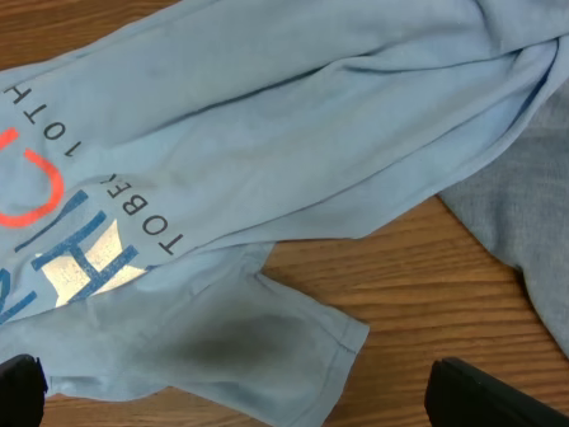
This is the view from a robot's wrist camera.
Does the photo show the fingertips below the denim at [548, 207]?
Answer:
Yes.
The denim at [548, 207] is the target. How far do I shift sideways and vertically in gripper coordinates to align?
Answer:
Shift 188 millimeters to the right and 21 millimeters down.
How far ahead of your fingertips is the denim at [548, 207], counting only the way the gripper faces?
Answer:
Close to 159 millimeters.
